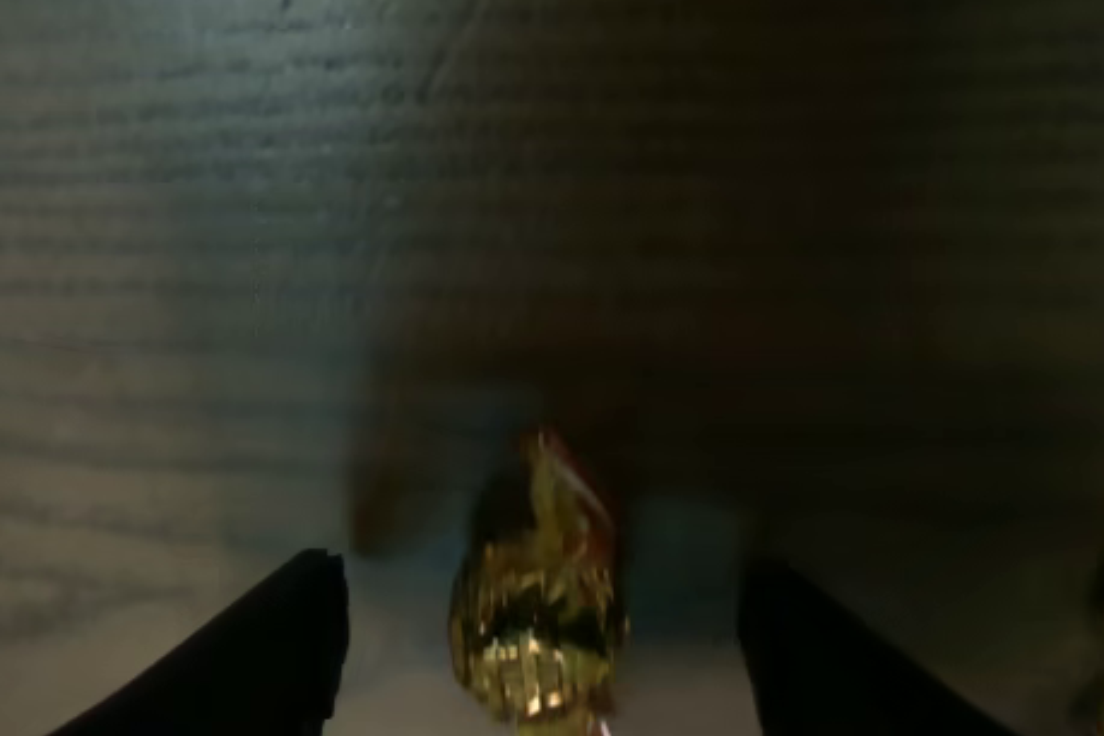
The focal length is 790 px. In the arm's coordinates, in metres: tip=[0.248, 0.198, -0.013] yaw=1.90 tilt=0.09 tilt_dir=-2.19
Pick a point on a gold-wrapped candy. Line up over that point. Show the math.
Gold-wrapped candy: at (539, 621)
Going straight down, the gripper lands at: (556, 556)
Gap right in the picture ≈ -0.002 m
Gap up in the picture ≈ 0.004 m
Picture right, in the arm's axes = (cos(yaw), sin(yaw)) = (cos(1.90), sin(1.90)) = (-0.323, 0.946)
Picture up, in the arm's axes = (-sin(yaw), cos(yaw)) = (-0.946, -0.323)
Move = gap right · picture right + gap up · picture up = -0.002 · (-0.323, 0.946) + 0.004 · (-0.946, -0.323) = (-0.003, -0.003) m
Target = tip + move = (0.248, 0.198) + (-0.003, -0.003) = (0.245, 0.195) m
Length of the move = √((-0.003)² + (-0.003)²) = 0.004 m
Lined up to begin with (within 0.02 m)? 0.004 < 0.02, so yes
